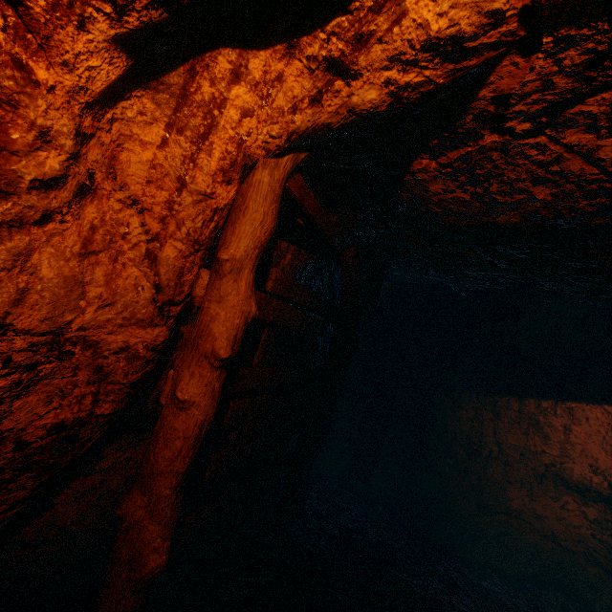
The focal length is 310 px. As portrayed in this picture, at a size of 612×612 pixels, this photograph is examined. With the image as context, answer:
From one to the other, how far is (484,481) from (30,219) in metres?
6.91

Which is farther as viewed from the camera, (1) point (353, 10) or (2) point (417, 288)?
(2) point (417, 288)

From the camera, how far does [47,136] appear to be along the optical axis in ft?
4.20

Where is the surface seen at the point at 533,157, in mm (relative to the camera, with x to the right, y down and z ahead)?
(1608, -1053, 2166)

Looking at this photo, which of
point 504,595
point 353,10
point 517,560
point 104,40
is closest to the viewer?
point 104,40

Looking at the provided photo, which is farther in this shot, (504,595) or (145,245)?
(504,595)

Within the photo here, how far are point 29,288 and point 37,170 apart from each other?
0.55m

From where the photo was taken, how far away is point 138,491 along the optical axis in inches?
75.5

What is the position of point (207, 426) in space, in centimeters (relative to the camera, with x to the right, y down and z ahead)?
(-64, 79, 201)

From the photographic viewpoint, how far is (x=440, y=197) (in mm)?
2918

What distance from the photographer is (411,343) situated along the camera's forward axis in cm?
644

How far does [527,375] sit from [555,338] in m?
0.80

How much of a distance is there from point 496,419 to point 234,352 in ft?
17.8

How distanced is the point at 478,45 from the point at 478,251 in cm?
285

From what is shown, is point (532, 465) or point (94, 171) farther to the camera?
point (532, 465)

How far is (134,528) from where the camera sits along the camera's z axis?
74.2 inches

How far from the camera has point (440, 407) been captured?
18.9 ft

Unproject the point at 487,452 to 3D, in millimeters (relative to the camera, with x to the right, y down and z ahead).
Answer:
(3229, 2616, 5453)

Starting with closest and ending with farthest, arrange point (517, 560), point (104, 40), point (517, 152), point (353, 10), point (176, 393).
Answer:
point (104, 40) < point (353, 10) < point (176, 393) < point (517, 152) < point (517, 560)

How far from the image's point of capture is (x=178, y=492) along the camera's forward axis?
77.7 inches

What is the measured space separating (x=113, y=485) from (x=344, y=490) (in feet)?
16.1

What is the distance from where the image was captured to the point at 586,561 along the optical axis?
5.06 meters

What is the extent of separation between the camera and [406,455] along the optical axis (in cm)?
600
